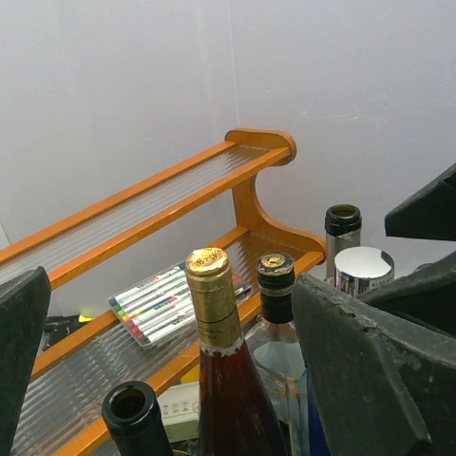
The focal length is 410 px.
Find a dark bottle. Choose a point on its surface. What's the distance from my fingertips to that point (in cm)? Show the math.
Where the fingertips would meet: pixel (167, 281), depth ≈ 14.9 cm
Dark bottle: pixel (132, 413), depth ≈ 21.9 cm
Ahead = object depth - fingertip depth = 21.9 - 14.9 = 7.0 cm
Right of the fingertips ≈ -2.0 cm
Down from the fingertips ≈ 8.0 cm
Distance = sqrt(ahead^2 + right^2 + down^2) = sqrt(7.0^2 + (-2.0)^2 + 8.0^2) = 10.8 cm
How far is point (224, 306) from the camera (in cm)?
26.2
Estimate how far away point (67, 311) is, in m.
0.781
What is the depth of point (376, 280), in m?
0.230
